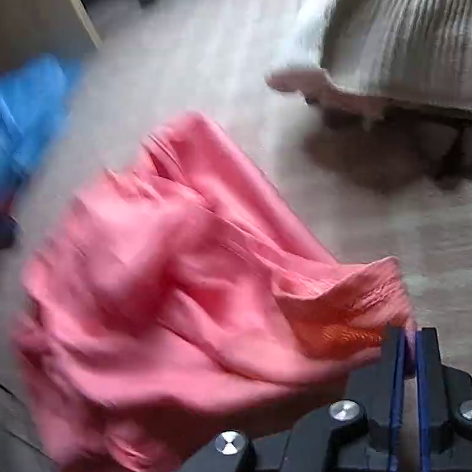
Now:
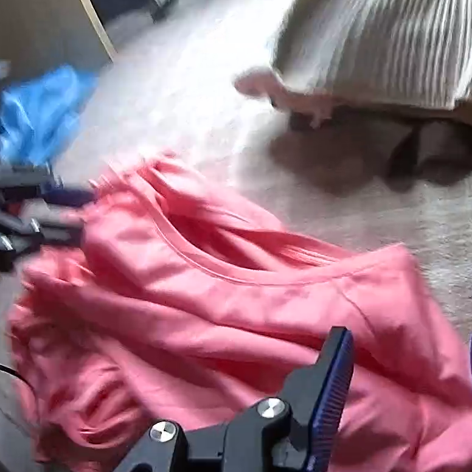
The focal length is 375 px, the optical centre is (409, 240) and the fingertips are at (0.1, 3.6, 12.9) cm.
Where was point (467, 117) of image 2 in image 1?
out of view
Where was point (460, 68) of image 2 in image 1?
out of view
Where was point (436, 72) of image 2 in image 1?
out of view
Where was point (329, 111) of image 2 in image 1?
[381, 112]
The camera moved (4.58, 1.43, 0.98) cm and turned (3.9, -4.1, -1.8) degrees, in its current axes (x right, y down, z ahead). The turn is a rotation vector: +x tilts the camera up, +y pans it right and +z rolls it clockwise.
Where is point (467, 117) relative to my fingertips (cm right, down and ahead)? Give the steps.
In image 1: out of view, so can't triangulate
Depth ≈ 20.1 cm
Right of the camera ≈ 3.2 cm
Down from the camera ≈ -6.9 cm
Offset = (right, down, depth) - fingertips = (3.2, -6.9, 20.1) - (0.1, 3.6, 12.9) = (3.1, -10.5, 7.2) cm
Would closing now pinch that exact spot? no
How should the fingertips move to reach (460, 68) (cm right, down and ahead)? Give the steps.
In image 1: out of view, so can't triangulate
Depth ≈ 18.9 cm
Right of the camera ≈ 2.7 cm
Down from the camera ≈ -9.4 cm
Offset = (right, down, depth) - fingertips = (2.7, -9.4, 18.9) - (0.1, 3.6, 12.9) = (2.6, -13.0, 6.0) cm
Would closing now pinch that exact spot? no
